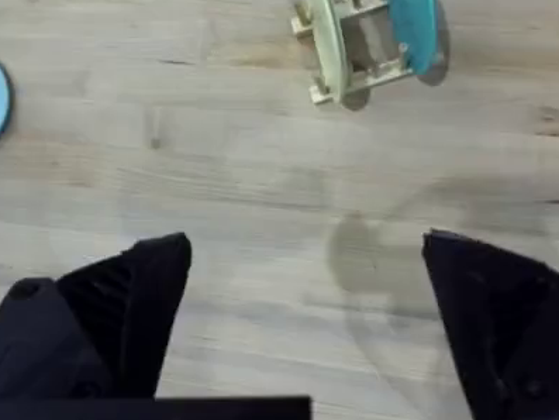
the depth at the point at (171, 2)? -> 52.8cm.
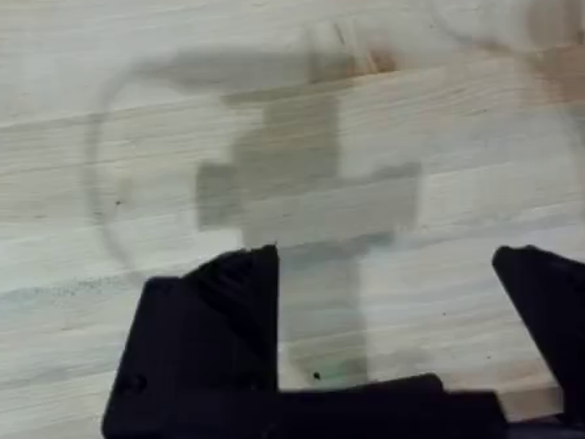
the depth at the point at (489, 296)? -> 46.1cm.
